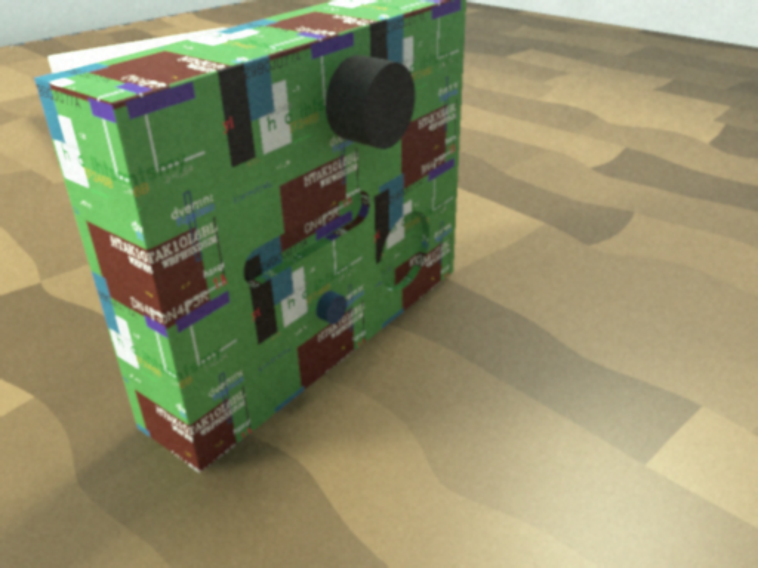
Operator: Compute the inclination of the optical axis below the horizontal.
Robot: Roughly 33 deg
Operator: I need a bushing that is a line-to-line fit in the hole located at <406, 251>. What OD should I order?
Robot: Roughly 4.1 cm
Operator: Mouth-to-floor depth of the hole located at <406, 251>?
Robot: Roughly 0.4 cm
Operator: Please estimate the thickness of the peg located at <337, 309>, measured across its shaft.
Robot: Roughly 1.3 cm
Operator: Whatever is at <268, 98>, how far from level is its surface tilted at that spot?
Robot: Roughly 90 deg
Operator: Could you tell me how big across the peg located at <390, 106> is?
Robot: Roughly 3.2 cm
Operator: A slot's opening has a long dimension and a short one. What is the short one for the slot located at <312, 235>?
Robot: Roughly 1.5 cm
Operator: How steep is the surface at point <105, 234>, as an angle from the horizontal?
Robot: Roughly 90 deg
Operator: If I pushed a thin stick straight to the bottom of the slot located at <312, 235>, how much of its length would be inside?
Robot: Roughly 0.5 cm
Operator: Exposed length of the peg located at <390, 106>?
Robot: Roughly 1.8 cm
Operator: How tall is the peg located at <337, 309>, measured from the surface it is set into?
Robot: Roughly 0.6 cm
